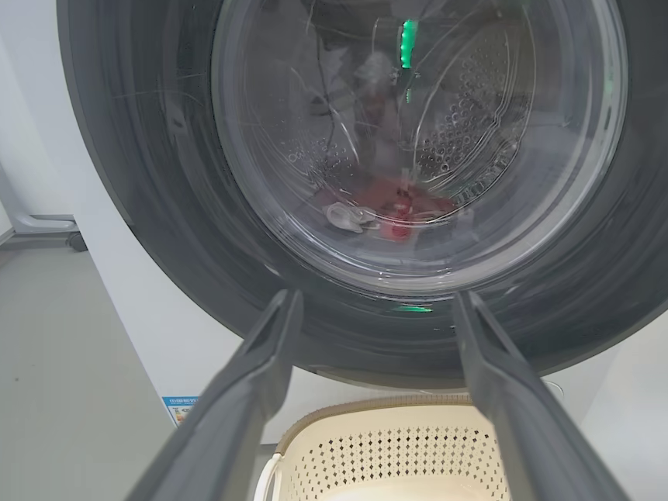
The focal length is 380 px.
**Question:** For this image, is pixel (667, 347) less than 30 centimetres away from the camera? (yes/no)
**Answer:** no

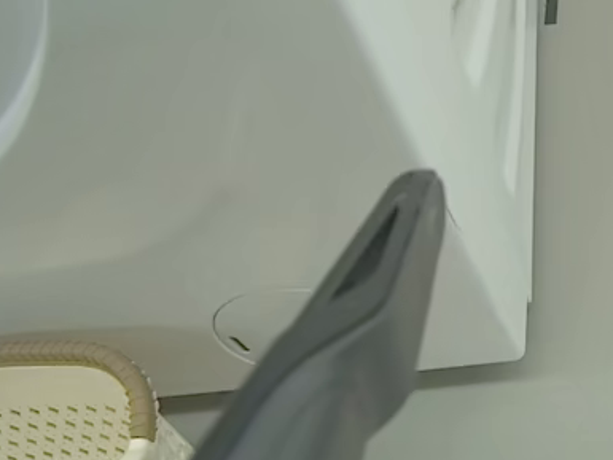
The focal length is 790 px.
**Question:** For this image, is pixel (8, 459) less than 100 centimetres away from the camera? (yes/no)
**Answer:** yes

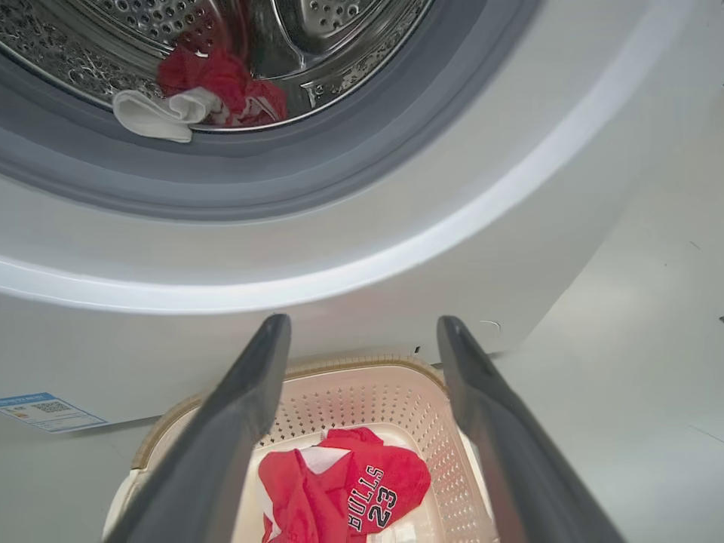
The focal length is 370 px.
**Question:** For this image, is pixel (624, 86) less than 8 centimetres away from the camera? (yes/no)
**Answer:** no

